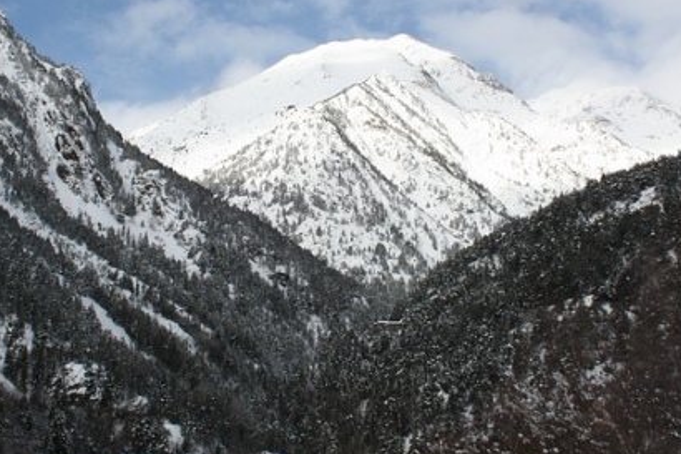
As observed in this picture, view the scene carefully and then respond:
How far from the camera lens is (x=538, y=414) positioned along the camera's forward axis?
64.6 feet

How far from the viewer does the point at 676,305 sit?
3059 cm

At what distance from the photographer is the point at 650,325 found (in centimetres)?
4761

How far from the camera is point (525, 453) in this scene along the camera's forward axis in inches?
736

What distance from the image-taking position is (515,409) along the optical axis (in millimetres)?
20149

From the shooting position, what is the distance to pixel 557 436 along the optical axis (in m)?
18.5

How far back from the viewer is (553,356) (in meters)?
36.8

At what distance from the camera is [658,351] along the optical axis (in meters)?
26.1
